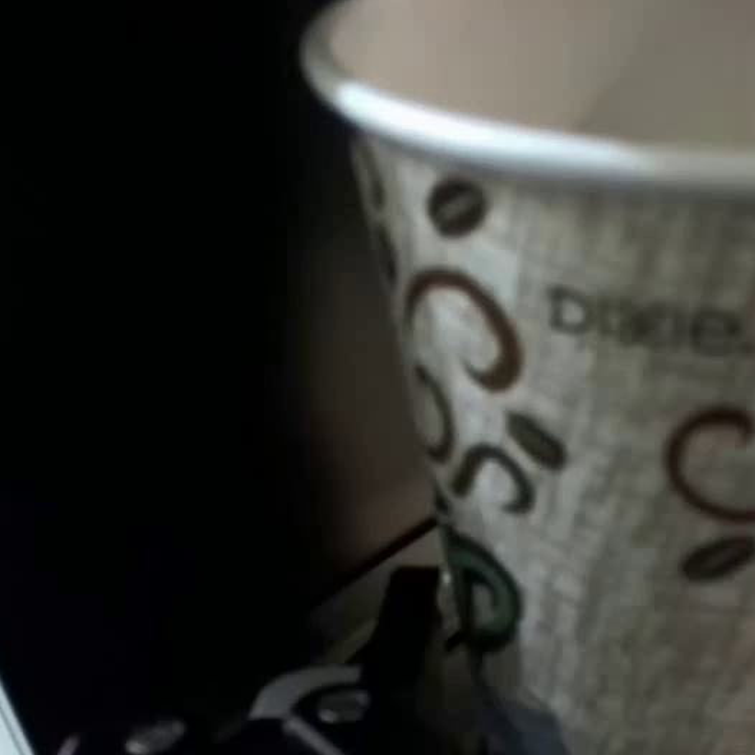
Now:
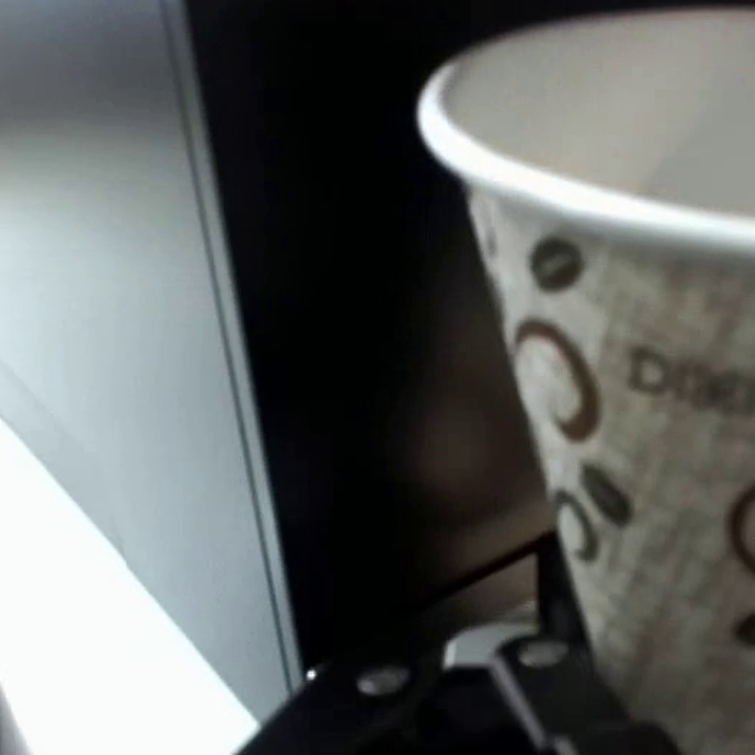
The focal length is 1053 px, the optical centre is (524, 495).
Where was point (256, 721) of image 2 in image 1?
out of view
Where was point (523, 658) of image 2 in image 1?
on the gripper
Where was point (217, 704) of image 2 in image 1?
out of view
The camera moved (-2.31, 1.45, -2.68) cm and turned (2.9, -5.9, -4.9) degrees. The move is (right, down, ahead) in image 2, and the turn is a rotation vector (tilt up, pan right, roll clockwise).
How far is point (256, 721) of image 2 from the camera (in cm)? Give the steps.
Match in image 1: out of view, so can't triangulate
Depth: about 24.0 cm
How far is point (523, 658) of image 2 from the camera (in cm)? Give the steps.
Match in image 1: it moves with the camera, so can't triangulate
Depth: about 12.4 cm
